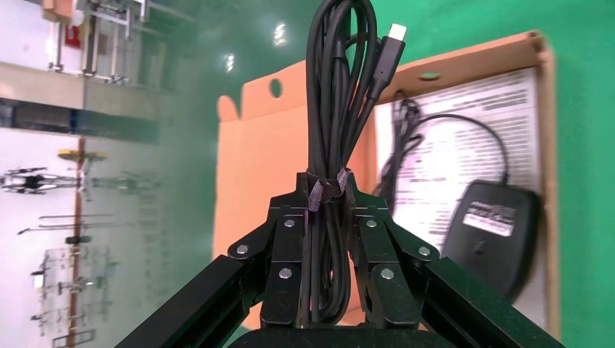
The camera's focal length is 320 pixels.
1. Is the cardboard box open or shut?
The cardboard box is open.
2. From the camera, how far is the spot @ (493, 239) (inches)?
9.5
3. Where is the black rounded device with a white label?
It is in the cardboard box, on top of a printed sheet of paper.
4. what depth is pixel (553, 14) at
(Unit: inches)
9.7
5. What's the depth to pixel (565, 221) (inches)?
9.3
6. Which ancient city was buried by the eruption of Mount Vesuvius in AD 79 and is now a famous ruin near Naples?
The city was Pompeii.
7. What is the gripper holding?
It is holding a bundled black cable.
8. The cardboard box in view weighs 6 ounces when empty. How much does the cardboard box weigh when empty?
6 ounces
